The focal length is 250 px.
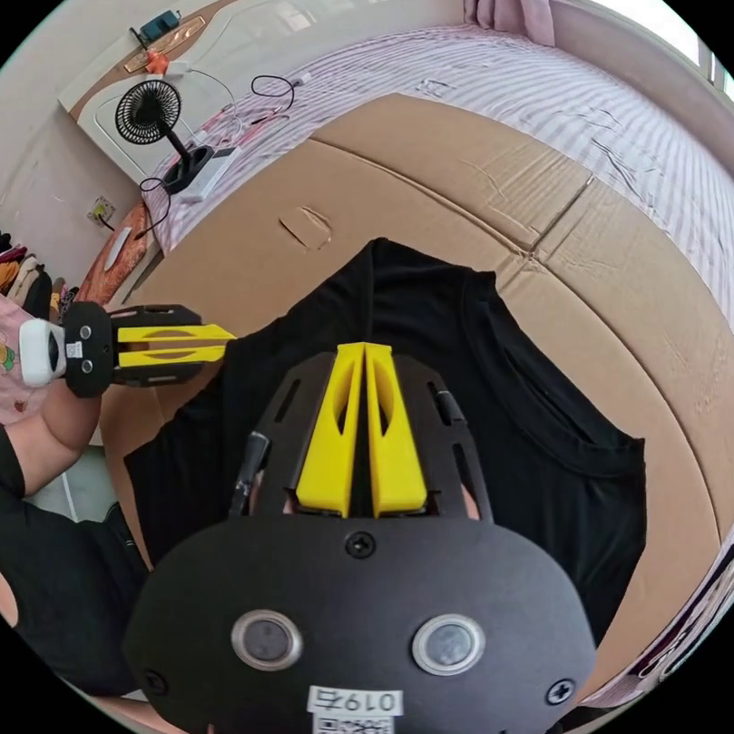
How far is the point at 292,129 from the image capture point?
0.537 m

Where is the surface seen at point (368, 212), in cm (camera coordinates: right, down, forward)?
(0.4, -25.7, 37.8)

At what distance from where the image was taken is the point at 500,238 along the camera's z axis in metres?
0.316

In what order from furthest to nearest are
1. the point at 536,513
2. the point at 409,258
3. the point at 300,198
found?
the point at 300,198, the point at 409,258, the point at 536,513

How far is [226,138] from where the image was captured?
616 mm

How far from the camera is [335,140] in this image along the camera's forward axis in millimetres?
464

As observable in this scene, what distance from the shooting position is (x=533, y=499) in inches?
9.08

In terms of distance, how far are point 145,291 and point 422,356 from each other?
682 mm

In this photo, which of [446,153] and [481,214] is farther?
[446,153]

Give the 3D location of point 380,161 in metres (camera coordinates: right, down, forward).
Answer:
(0.030, -0.410, 0.407)

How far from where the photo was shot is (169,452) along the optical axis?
332 mm

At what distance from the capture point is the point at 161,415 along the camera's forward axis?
37.4 centimetres

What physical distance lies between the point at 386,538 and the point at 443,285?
1.017ft

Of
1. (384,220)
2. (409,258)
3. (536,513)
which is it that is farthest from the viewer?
(384,220)

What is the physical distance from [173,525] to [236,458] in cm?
21.5

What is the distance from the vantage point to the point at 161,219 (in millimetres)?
583

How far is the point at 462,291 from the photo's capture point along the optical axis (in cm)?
29.7

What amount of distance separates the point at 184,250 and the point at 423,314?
577 mm

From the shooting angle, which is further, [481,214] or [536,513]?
[481,214]

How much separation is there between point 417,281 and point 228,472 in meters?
0.360

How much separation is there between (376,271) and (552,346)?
250 millimetres

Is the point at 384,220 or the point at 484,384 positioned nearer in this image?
the point at 484,384

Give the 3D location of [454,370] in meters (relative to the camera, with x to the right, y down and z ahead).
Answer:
(0.100, 0.005, 0.283)
